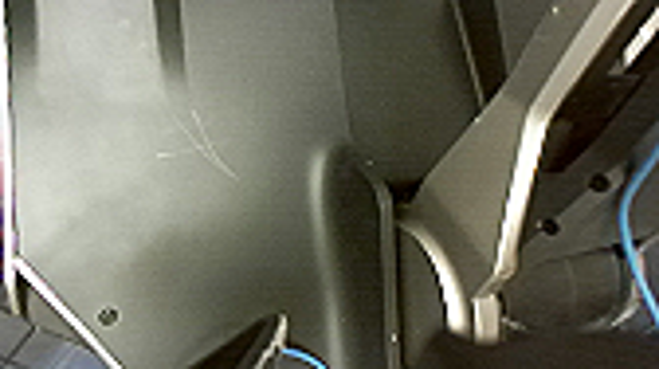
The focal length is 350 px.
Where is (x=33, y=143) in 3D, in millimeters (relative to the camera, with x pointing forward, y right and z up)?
(202, -168, 30)

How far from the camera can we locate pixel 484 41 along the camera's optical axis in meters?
0.375

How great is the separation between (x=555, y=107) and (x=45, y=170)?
282 millimetres

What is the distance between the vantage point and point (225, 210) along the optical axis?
24.0 cm

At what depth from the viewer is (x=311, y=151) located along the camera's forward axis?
26.8cm

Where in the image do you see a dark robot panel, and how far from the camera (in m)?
(198, 198), 0.234 m

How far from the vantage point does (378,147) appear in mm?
325

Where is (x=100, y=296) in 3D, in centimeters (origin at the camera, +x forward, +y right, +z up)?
(20.7, -13.3, -6.0)

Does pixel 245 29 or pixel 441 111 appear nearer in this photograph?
pixel 245 29

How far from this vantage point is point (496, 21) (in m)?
0.364

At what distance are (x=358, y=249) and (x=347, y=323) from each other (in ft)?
0.184

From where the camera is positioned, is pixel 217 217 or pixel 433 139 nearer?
pixel 217 217

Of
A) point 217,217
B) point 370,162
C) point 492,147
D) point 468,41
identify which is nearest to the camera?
point 492,147

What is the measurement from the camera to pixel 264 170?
0.830 feet

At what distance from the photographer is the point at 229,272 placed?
23.7cm

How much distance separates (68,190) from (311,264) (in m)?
0.160

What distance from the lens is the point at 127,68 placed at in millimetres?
226

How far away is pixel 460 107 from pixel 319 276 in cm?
23.9
